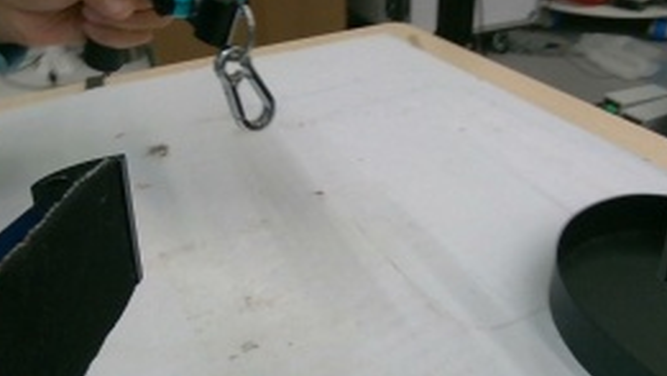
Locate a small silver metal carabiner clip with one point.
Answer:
(241, 85)

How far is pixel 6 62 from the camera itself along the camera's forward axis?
34.6 cm

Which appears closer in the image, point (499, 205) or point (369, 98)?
point (499, 205)

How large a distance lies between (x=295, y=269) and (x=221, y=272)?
4.6 centimetres

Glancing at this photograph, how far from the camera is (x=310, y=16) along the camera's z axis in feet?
7.26

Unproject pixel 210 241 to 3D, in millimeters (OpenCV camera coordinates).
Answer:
(-81, 35, 372)

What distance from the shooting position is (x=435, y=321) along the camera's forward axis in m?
0.31

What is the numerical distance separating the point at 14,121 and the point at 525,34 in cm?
263.5

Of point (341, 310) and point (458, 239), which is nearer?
point (341, 310)

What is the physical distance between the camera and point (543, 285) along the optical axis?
0.33m

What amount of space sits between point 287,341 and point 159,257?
0.11m

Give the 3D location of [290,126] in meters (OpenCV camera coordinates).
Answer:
(-0.040, -0.057, 0.512)

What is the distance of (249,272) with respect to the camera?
345 millimetres

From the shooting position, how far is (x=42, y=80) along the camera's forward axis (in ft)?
7.05

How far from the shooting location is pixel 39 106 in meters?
0.57

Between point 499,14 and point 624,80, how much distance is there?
2.190 feet

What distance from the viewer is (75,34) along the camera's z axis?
1.094 ft

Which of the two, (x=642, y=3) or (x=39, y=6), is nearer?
(x=39, y=6)
